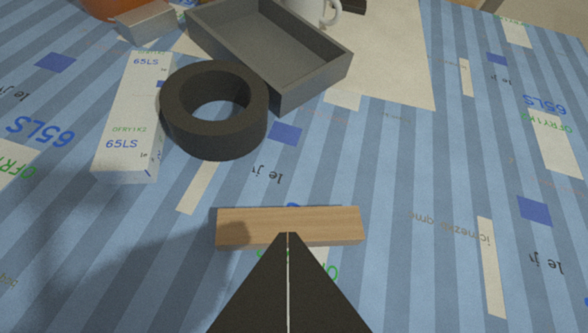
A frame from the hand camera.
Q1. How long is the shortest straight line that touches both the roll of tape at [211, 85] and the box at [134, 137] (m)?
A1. 0.005

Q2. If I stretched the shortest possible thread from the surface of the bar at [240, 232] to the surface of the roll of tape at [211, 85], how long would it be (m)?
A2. 0.065

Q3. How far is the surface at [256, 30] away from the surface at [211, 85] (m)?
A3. 0.164

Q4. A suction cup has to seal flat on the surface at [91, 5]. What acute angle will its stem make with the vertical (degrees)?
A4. 80

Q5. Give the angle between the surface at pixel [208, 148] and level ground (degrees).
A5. 90

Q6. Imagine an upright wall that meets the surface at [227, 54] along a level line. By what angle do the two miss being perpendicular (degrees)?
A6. 89

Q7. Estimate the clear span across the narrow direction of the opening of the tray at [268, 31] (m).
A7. 0.122

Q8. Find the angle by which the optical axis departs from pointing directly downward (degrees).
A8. 32

